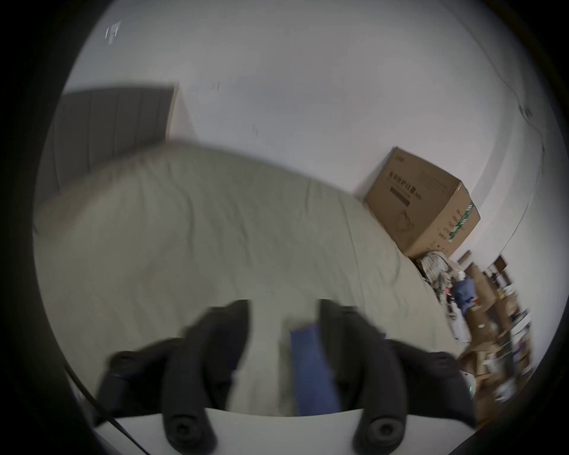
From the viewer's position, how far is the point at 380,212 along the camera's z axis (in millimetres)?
1011

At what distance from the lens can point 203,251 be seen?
31.8 centimetres

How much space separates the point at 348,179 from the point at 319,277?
0.954m

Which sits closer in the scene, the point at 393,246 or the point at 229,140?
the point at 393,246

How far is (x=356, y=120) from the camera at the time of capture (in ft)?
2.859

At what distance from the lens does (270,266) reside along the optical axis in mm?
362

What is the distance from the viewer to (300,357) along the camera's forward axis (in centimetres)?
22.1

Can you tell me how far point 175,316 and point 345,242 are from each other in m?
0.548

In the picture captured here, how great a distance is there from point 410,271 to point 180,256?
2.866ft

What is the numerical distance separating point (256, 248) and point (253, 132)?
2.758 feet

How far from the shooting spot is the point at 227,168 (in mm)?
694

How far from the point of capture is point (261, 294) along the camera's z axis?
0.985 ft

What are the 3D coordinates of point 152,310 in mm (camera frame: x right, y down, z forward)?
(-205, 127, 186)

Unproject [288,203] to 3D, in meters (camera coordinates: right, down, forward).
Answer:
(0.014, -0.092, 0.633)

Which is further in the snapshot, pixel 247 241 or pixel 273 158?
pixel 273 158

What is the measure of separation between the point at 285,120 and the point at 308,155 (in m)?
0.275

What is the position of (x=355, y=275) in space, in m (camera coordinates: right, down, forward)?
(0.204, 0.138, 0.449)

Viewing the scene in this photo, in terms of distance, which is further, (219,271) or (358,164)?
(358,164)

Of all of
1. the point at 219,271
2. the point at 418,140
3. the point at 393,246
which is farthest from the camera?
the point at 418,140

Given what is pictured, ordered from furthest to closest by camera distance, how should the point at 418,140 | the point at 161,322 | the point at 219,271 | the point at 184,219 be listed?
the point at 418,140 > the point at 184,219 > the point at 219,271 > the point at 161,322

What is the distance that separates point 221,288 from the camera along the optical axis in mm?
275

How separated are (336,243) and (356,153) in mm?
796

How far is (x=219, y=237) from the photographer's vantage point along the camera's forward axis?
367mm
